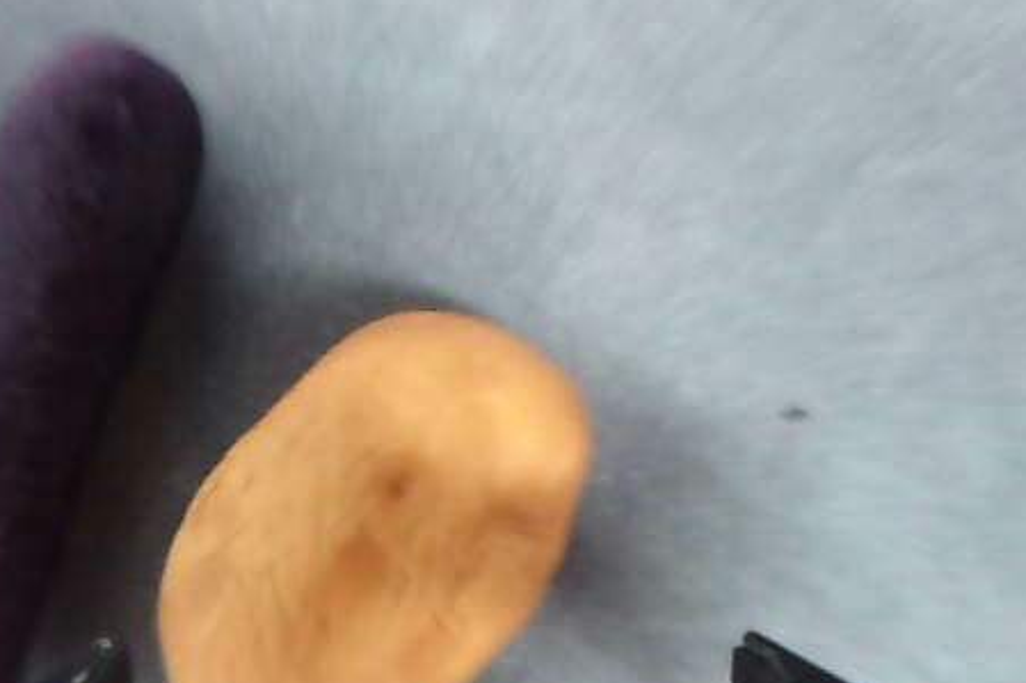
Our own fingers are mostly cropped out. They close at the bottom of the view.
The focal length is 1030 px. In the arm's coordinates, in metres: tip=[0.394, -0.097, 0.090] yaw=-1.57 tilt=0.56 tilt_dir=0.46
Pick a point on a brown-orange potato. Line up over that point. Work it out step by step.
Brown-orange potato: pixel (371, 553)
Spot straight below the gripper: (546, 649)
Gap right in the image ≈ -0.019 m
Gap up in the image ≈ 0.017 m
Image right, in the arm's axes = (cos(yaw), sin(yaw)) = (cos(-1.57), sin(-1.57)) = (0.001, -1.000)
Image up, in the arm's axes = (-sin(yaw), cos(yaw)) = (1.000, 0.001)
Move = gap right × image right + gap up × image up = -0.019 × (0.001, -1.000) + 0.017 × (1.000, 0.001) = (0.017, 0.019) m
Goal = tip + move = (0.394, -0.097) + (0.017, 0.019) = (0.411, -0.078) m
Distance to move = √(0.017² + 0.019²) = 0.025 m
Lined up before the move (within 0.02 m)? 0.025 ≥ 0.02, so no
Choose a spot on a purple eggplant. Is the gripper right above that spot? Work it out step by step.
Purple eggplant: pixel (33, 368)
Spot straight below the gripper: (546, 649)
Gap right in the image ≈ -0.097 m
Gap up in the image ≈ 0.056 m
Image right, in the arm's axes = (cos(yaw), sin(yaw)) = (cos(-1.57), sin(-1.57)) = (0.001, -1.000)
Image up, in the arm's axes = (-sin(yaw), cos(yaw)) = (1.000, 0.001)
Move = gap right × image right + gap up × image up = -0.097 × (0.001, -1.000) + 0.056 × (1.000, 0.001) = (0.056, 0.097) m
Goal = tip + move = (0.394, -0.097) + (0.056, 0.097) = (0.450, 0.000) m
Distance to move = √(0.056² + 0.097²) = 0.112 m
Lined up (within 0.02 m)? 0.112 ≥ 0.02, so no
